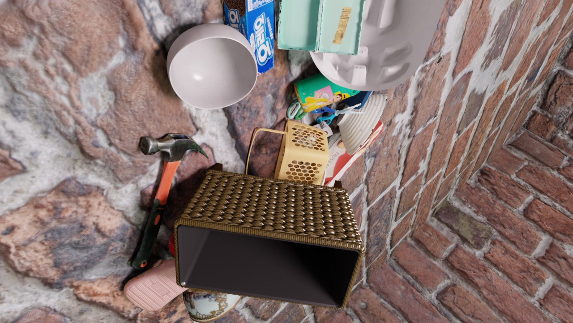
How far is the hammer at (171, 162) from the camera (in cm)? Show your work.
Opposite edges: (198, 144), (129, 264)
Actual size across the view ≈ 26.6 cm
Size in the image = √((198 − 129)² + (264 − 144)²) = 138 px
Focal length ≈ 410 px
Distance from the camera = focal length × actual size ÷ size in the image = 410 × 26.6 ÷ 138 = 79.0 cm
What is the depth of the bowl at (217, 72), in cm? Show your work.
Opposite edges: (166, 66), (257, 66)
Actual size across the view ≈ 13.8 cm
Size in the image = 257 − 166 = 91 px
Distance from the camera = focal length × actual size ÷ size in the image = 410 × 13.8 ÷ 91 = 62.2 cm
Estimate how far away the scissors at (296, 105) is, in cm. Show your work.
Opposite edges: (305, 78), (296, 120)
Actual size across the view ≈ 9.3 cm
Size in the image = √((305 − 296)² + (120 − 78)²) = 43 px
Distance from the camera = focal length × actual size ÷ size in the image = 410 × 9.3 ÷ 43 = 88.7 cm
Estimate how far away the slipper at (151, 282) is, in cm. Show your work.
Opposite edges: (123, 292), (175, 264)
Actual size across the view ≈ 12.6 cm
Size in the image = √((175 − 123)² + (292 − 264)²) = 59 px
Distance from the camera = focal length × actual size ÷ size in the image = 410 × 12.6 ÷ 59 = 87.6 cm
